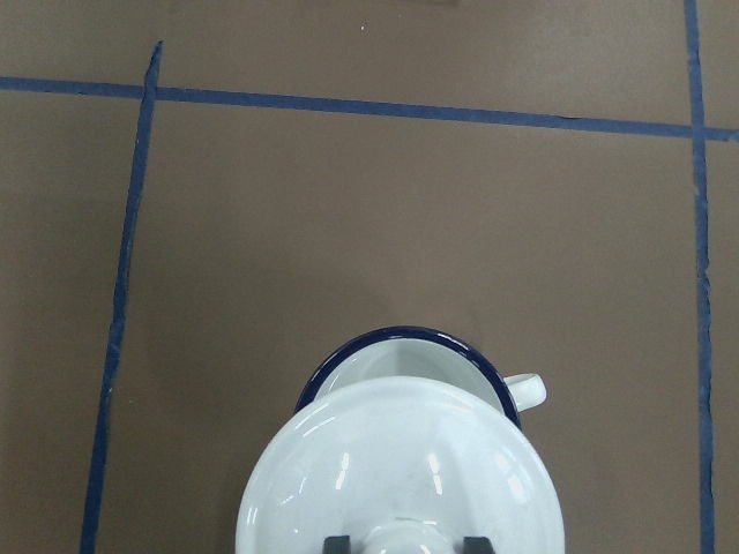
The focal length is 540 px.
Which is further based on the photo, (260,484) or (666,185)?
(666,185)

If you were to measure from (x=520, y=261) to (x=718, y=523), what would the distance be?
0.683 ft

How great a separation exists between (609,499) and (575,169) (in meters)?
0.217

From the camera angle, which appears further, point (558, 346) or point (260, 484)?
point (558, 346)

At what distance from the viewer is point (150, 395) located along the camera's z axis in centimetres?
34.6

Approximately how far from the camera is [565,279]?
0.358 meters

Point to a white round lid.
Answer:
[398, 473]

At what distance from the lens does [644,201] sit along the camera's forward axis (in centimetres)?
36.5

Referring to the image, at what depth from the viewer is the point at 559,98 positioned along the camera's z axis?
0.374 meters

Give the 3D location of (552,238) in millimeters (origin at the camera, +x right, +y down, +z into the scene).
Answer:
(123, -28, 361)

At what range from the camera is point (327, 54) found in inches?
14.84

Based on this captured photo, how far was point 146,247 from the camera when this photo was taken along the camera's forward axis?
0.358 m

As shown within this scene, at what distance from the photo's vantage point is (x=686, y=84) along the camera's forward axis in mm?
375

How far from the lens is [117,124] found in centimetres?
37.0

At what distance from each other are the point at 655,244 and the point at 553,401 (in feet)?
0.417

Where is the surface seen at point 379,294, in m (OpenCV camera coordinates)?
(0.007, 0.010, 0.355)

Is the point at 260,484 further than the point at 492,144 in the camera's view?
No

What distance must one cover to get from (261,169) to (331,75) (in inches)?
3.26
